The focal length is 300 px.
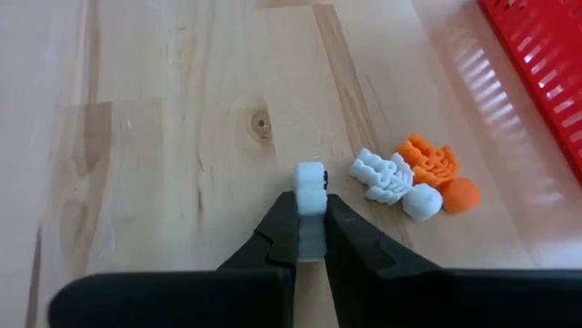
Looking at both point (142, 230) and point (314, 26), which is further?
point (314, 26)

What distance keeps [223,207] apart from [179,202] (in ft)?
0.054

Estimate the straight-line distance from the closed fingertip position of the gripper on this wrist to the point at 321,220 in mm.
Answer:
10

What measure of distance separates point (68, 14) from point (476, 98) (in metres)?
0.199

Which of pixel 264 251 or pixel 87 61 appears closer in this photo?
pixel 264 251

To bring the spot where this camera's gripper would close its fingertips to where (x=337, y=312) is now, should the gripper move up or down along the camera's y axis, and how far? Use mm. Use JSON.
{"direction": "down", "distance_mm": 29}

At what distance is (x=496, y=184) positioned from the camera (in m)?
0.122

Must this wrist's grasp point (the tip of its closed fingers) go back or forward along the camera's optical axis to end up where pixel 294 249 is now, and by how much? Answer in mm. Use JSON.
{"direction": "back", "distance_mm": 40}

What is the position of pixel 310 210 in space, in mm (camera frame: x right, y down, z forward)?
(7, 16, 99)

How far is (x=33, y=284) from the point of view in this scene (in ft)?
0.318

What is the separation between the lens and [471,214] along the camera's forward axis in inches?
4.58

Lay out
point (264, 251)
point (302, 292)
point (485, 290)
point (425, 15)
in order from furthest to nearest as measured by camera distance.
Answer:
1. point (425, 15)
2. point (302, 292)
3. point (264, 251)
4. point (485, 290)

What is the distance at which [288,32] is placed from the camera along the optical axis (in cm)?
14.6

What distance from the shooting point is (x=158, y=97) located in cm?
12.7

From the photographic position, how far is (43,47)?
133 mm

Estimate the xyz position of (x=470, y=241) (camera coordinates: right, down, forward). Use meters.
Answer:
(0.070, 0.030, 0.112)

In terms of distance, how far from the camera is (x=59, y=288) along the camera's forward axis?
97 mm

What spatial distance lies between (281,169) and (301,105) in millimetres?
32

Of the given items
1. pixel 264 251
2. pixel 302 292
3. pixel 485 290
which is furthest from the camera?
pixel 302 292

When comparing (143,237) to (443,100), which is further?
(443,100)

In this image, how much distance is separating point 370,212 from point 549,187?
80 millimetres

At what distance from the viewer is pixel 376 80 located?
13.9 cm

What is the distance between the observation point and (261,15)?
14.9 centimetres

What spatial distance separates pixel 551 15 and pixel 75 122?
0.202 metres

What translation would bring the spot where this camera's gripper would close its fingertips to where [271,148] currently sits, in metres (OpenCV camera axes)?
(-0.018, -0.024, 0.012)

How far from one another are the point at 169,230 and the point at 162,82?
0.065m

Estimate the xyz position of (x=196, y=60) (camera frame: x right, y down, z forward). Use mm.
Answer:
(-42, -47, 136)
